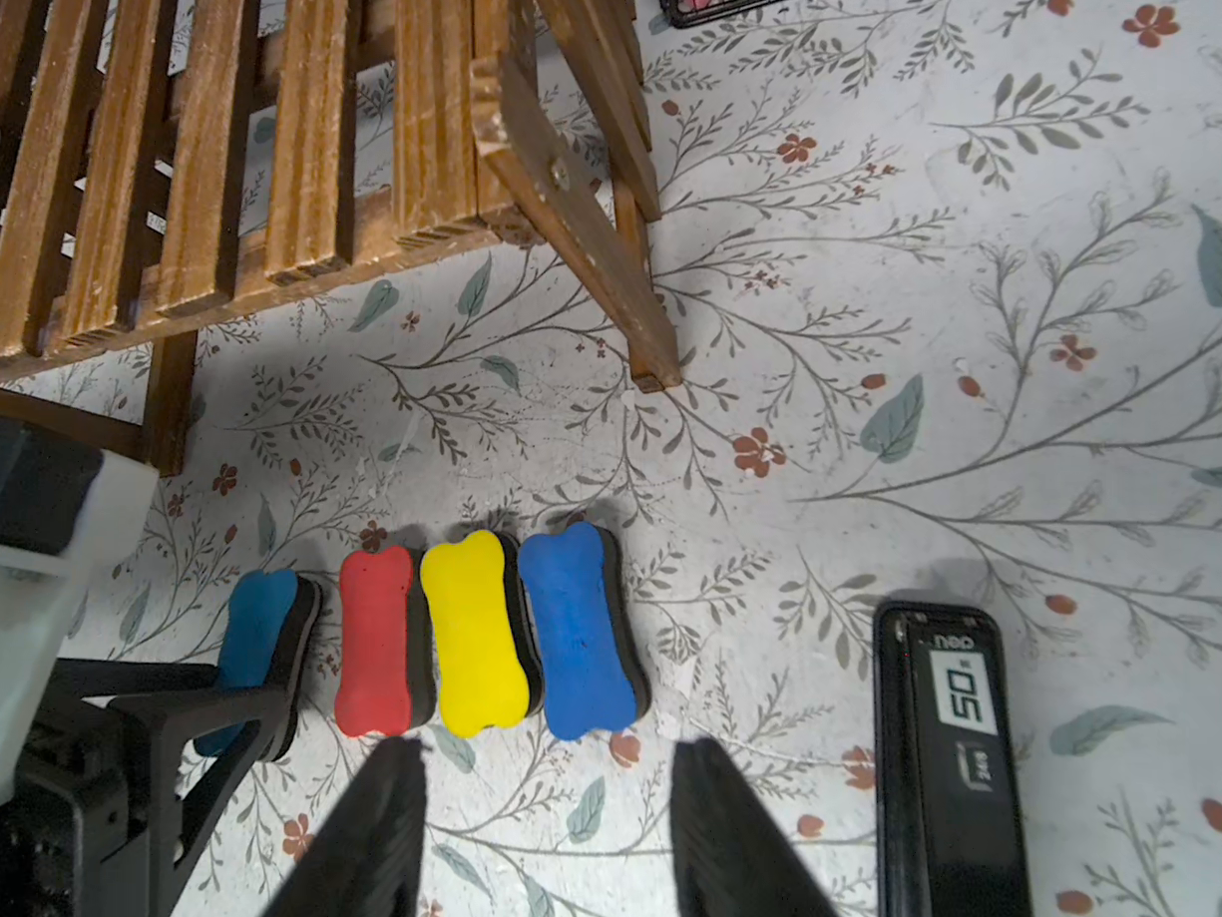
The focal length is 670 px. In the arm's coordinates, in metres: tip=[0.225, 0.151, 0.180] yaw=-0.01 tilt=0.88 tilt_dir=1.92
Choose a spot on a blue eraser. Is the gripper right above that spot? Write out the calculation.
Blue eraser: pixel (566, 565)
Going straight down, the gripper lands at: (741, 698)
Error right in the image ≈ -0.059 m
Error up in the image ≈ 0.044 m
Image right, in the arm's axes = (cos(yaw), sin(yaw)) = (cos(-0.01), sin(-0.01)) = (1.000, -0.010)
Image up, in the arm's axes = (-sin(yaw), cos(yaw)) = (0.010, 1.000)
Move = error right × image right + error up × image up = -0.059 × (1.000, -0.010) + 0.044 × (0.010, 1.000) = (-0.059, 0.045) m
Goal = tip + move = (0.225, 0.151) + (-0.059, 0.045) = (0.166, 0.196) m
Distance to move = √((-0.059)² + 0.045²) = 0.074 m
Lined up (within 0.02 m)? 0.074 ≥ 0.02, so no
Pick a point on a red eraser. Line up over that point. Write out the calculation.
Red eraser: pixel (386, 689)
Going straight down, the gripper lands at: (741, 698)
Error right in the image ≈ -0.140 m
Error up in the image ≈ 0.000 m
Image right, in the arm's axes = (cos(yaw), sin(yaw)) = (cos(-0.01), sin(-0.01)) = (1.000, -0.010)
Image up, in the arm's axes = (-sin(yaw), cos(yaw)) = (0.010, 1.000)
Move = error right × image right + error up × image up = -0.140 × (1.000, -0.010) + 0.000 × (0.010, 1.000) = (-0.140, 0.001) m
Goal = tip + move = (0.225, 0.151) + (-0.140, 0.001) = (0.085, 0.152) m
Distance to move = √((-0.140)² + 0.001²) = 0.140 m
Lined up before moving (within 0.02 m)? 0.140 ≥ 0.02, so no
